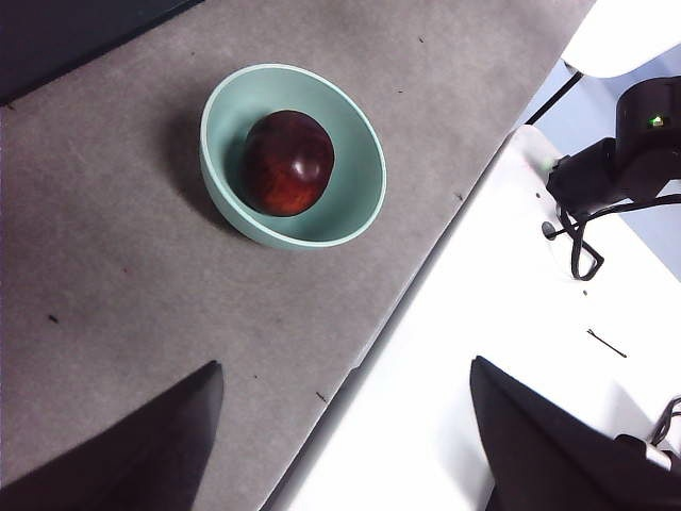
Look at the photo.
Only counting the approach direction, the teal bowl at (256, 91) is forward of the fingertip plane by 0.229m.
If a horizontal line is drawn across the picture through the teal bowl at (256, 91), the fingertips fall below it.
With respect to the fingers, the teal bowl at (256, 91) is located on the left.
